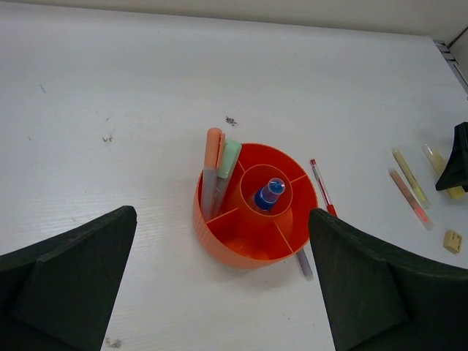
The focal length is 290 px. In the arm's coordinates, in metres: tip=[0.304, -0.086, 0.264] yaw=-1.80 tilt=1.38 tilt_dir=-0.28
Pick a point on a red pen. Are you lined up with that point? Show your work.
Red pen: pixel (322, 186)
Going straight down, the gripper lands at: (181, 281)
Offset right in the picture ≈ 0.216 m
Offset up in the picture ≈ 0.156 m
Picture right, in the arm's axes = (cos(yaw), sin(yaw)) = (cos(-1.80), sin(-1.80)) = (-0.227, -0.974)
Picture up, in the arm's axes = (-sin(yaw), cos(yaw)) = (0.974, -0.227)
Move = offset right · picture right + offset up · picture up = 0.216 · (-0.227, -0.974) + 0.156 · (0.974, -0.227) = (0.103, -0.246) m
Goal = tip + move = (0.304, -0.086) + (0.103, -0.246) = (0.407, -0.332) m
Length of the move = √(0.103² + (-0.246)²) = 0.267 m
Lined up (within 0.02 m)? 0.267 ≥ 0.02, so no
